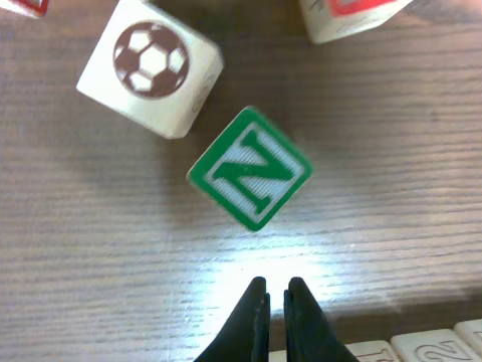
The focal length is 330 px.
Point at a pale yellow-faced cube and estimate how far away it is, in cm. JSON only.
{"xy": [155, 65], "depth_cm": 9.3}
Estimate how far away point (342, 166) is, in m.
0.134
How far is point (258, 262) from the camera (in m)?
0.137
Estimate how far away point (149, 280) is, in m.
0.133
